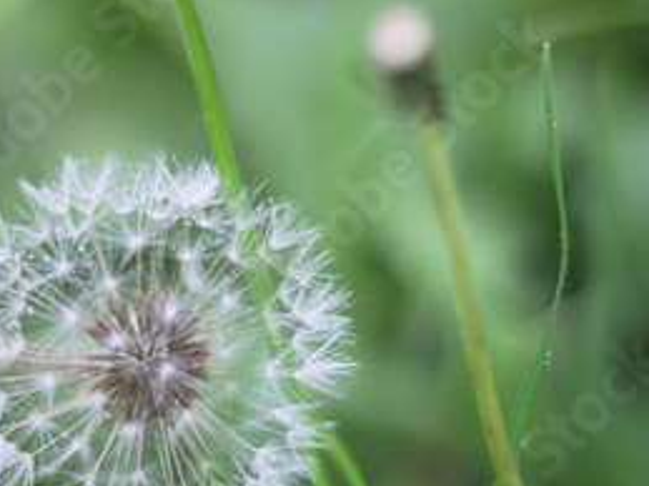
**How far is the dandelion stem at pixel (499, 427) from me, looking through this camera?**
About 229 mm

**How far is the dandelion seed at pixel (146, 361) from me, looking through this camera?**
About 239 mm

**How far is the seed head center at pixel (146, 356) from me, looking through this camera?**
About 239 mm

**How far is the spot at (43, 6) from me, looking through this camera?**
About 371 mm

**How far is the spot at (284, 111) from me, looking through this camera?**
About 341 mm

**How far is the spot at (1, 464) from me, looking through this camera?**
About 236 mm

